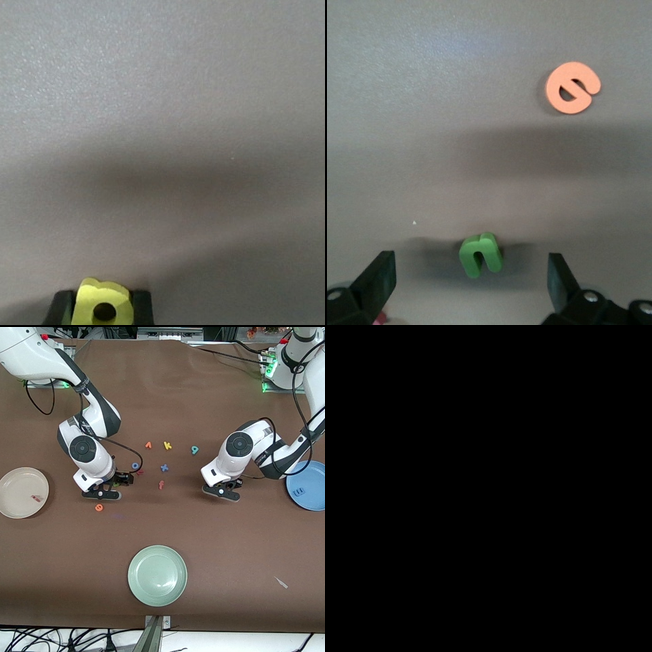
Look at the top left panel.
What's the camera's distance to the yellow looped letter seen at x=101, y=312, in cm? 15.3cm
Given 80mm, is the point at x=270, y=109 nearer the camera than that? no
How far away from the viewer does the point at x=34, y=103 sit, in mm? 142mm
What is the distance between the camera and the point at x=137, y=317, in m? 0.134m
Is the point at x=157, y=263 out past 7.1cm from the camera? yes
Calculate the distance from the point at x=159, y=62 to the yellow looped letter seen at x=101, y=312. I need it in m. 0.106m
